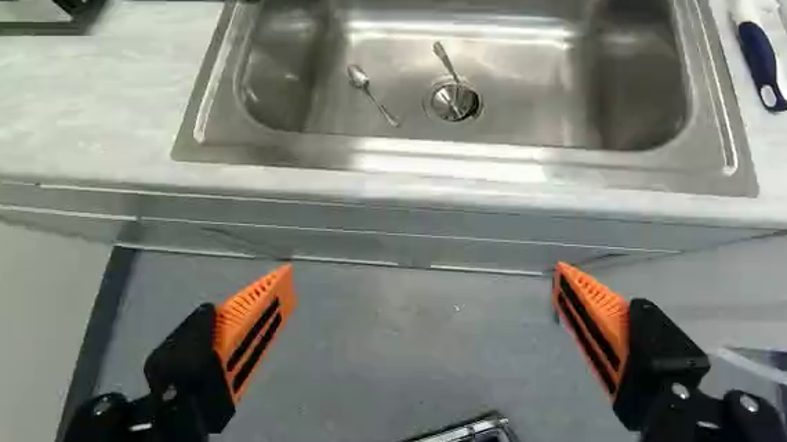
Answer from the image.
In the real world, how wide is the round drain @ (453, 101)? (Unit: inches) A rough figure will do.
My estimate is 4 inches.
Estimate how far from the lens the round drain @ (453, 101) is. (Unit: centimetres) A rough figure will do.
Depth: 60 centimetres.
